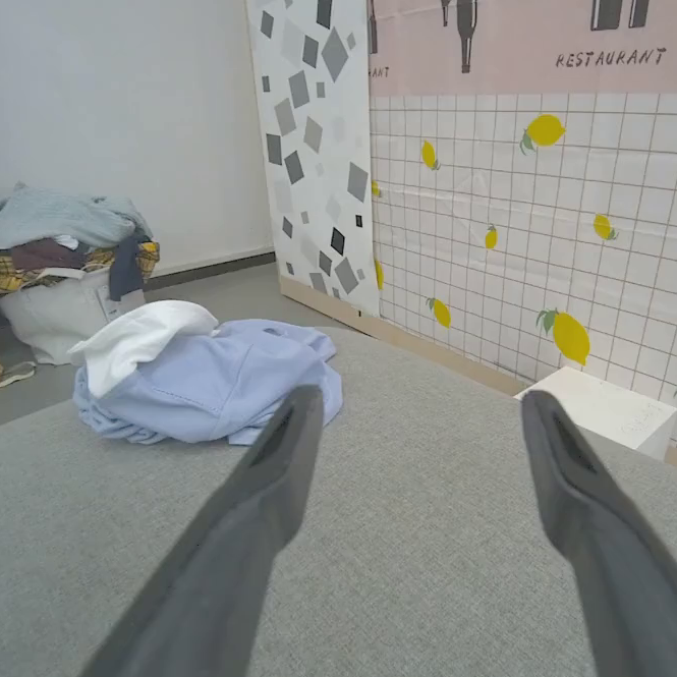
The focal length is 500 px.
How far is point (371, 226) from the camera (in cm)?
128.8
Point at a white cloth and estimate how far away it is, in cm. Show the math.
Position in the image: (130, 341)
Endpoints: (128, 313), (154, 357)
Size in the image = sqrt((154 - 128)^2 + (357 - 313)^2) = 51 px
Real size: about 4.0 cm
Distance from the camera = focal length * real size / size in the image = 500 * 4.0 / 51 = 39.2 cm
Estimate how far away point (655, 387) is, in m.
0.869
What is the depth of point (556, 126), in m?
0.848
